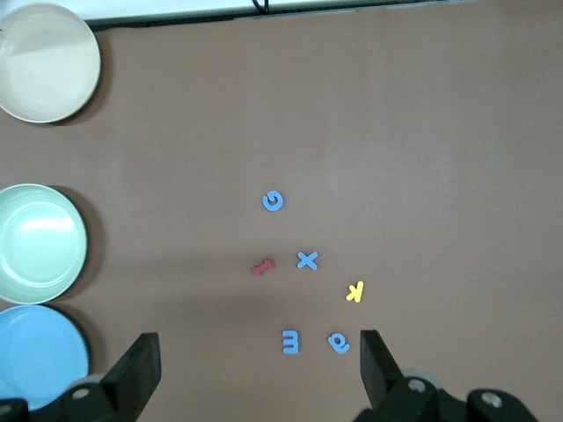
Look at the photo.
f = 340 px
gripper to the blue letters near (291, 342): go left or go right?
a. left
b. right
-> b.
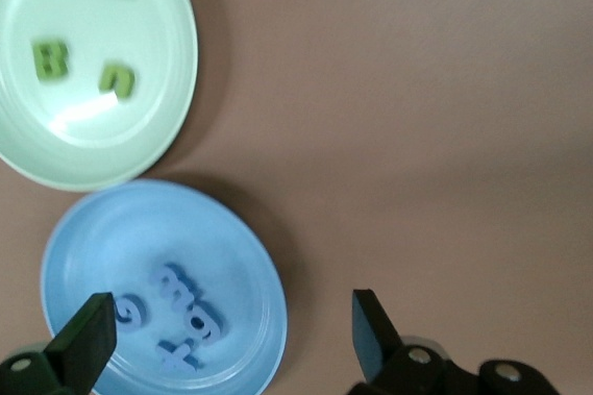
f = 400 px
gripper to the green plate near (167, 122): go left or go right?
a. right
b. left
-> b.
